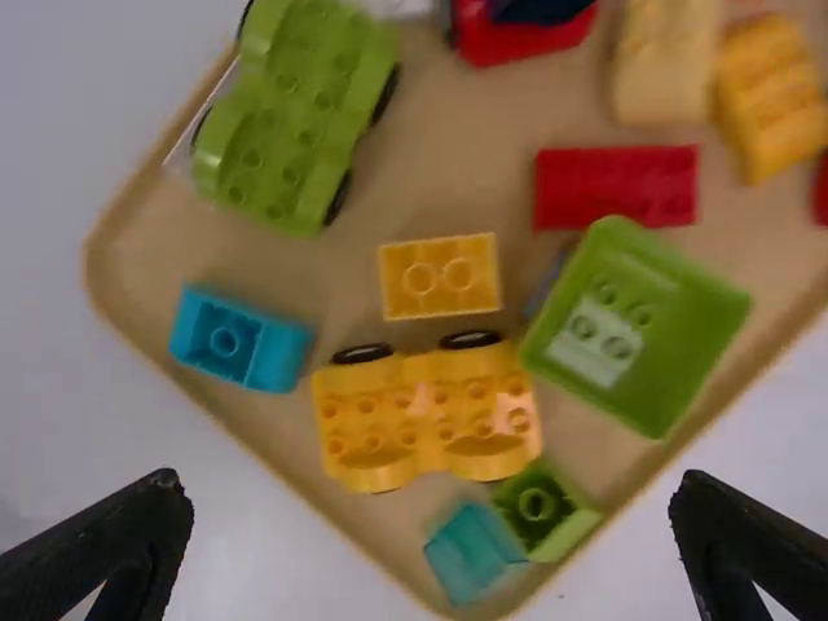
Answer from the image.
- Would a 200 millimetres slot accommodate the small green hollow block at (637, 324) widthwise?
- Yes
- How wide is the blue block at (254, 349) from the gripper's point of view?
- Approximately 34 millimetres
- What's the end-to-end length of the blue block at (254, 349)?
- Approximately 59 millimetres
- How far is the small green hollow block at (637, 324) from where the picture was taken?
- Approximately 207 millimetres
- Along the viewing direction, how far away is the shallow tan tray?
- Approximately 229 millimetres
